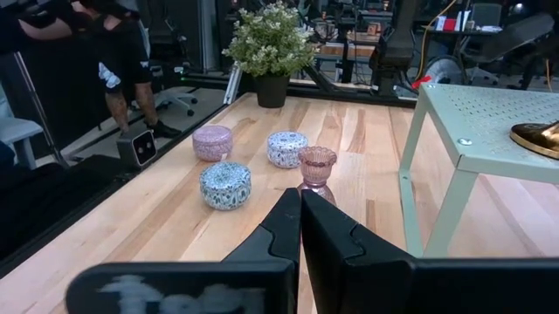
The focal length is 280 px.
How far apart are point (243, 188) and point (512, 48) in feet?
1.015

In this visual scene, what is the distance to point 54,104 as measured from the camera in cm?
221.0

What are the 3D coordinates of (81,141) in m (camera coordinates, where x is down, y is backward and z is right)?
(-0.143, -2.486, -1.731)

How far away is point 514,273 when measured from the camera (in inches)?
1.38

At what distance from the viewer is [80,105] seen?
2.497m

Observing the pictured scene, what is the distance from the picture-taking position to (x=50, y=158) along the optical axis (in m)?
2.152

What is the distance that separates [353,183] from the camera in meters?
0.407

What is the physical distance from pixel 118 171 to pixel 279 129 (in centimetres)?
29.6

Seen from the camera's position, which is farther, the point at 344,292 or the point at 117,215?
the point at 117,215

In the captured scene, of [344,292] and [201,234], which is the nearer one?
[344,292]

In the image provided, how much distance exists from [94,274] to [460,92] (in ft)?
1.305

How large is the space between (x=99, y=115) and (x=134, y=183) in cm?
284.1

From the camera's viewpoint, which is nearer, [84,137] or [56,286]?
[56,286]

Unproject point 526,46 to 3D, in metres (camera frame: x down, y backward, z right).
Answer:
(-0.116, -0.294, 0.258)

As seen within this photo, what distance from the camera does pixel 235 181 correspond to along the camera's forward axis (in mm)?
335

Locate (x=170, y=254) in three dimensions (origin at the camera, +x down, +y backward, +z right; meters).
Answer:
(0.097, -0.287, -0.109)

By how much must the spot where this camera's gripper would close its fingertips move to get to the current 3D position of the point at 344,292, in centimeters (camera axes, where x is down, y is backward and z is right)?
(1.1, 4.6, 0.4)

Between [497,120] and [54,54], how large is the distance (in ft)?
9.276

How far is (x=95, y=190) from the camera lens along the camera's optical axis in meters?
0.375

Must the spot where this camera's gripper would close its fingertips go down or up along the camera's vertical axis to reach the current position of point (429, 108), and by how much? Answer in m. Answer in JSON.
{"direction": "up", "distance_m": 0.072}

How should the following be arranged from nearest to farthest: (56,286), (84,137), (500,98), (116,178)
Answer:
(56,286), (500,98), (116,178), (84,137)

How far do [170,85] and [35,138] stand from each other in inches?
74.70

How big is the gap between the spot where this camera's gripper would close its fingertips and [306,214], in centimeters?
1.9

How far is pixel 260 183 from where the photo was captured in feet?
1.319

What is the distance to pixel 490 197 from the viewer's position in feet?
1.252

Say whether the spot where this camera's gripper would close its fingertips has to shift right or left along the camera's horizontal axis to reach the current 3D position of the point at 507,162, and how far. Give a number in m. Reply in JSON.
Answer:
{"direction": "right", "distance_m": 0.144}

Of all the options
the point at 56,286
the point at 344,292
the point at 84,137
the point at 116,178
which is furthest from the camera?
the point at 84,137
